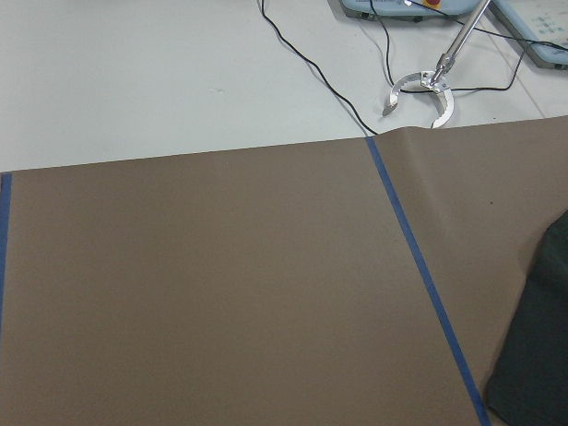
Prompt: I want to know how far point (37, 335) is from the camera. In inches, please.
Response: About 14.4 inches.

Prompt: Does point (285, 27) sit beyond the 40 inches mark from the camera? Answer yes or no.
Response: No

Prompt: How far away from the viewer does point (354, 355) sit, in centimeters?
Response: Roughly 39.5 centimeters from the viewpoint.

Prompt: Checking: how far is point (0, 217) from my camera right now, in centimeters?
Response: 41.5 centimeters from the camera.

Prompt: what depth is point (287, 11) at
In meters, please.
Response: I'd estimate 0.799 meters.

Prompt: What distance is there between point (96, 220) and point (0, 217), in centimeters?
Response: They're about 8.9 centimeters apart.

